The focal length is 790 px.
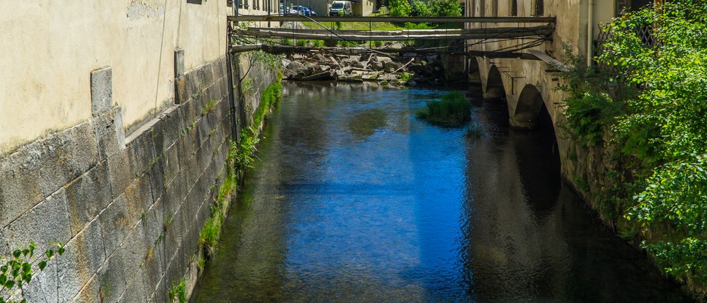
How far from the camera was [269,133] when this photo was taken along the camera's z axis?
19.1 metres

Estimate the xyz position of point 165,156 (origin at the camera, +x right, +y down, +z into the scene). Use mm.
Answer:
(-1902, 48, 7986)

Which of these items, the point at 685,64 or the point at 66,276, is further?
the point at 685,64

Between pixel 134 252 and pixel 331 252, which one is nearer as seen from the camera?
pixel 134 252

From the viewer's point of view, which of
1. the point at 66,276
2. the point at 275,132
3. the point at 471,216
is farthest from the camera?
the point at 275,132

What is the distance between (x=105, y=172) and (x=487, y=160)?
11.5 m

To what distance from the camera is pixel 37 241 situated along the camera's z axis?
4392mm

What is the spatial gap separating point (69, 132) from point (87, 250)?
2.58 feet

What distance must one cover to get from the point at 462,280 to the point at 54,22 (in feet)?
19.4

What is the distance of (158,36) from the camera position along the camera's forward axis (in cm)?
827

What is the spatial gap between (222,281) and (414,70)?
24499mm

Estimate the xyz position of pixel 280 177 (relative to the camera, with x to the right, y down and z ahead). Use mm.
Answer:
(-1336, 476, 14506)

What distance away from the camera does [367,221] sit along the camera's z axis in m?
11.7

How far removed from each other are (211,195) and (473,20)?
5.71 m

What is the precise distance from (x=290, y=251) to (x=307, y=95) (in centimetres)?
1713

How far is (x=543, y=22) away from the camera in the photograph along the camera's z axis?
13984mm

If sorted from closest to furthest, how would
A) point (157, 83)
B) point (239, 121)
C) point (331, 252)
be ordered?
1. point (157, 83)
2. point (331, 252)
3. point (239, 121)

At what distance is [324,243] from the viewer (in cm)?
1062

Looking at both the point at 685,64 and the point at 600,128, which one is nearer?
the point at 685,64

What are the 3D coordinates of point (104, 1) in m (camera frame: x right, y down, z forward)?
(-1.96, -1.18, 6.17)

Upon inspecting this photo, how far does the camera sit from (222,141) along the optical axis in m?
12.5

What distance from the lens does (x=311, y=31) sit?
1399 centimetres

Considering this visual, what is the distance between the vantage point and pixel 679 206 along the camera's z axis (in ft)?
18.7
